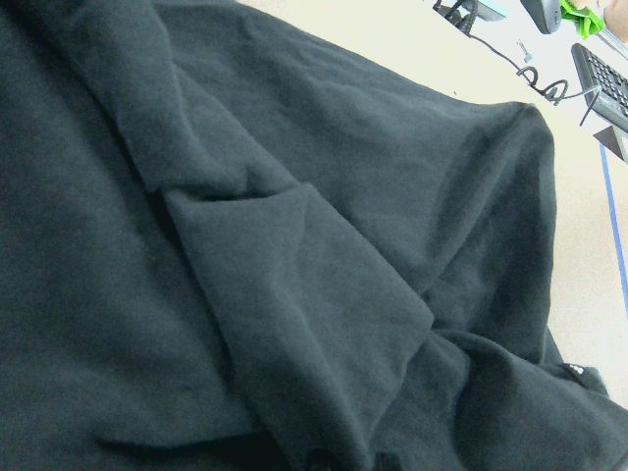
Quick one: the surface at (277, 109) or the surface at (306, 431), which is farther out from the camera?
the surface at (277, 109)
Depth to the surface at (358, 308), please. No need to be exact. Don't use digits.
one hundred seventy millimetres
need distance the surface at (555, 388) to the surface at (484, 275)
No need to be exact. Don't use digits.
fifty-nine millimetres
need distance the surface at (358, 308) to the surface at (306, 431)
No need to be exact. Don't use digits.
forty-eight millimetres
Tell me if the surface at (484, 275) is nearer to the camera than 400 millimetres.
yes
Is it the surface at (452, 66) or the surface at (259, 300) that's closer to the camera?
the surface at (259, 300)
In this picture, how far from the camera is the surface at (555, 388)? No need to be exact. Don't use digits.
one hundred ninety-four millimetres
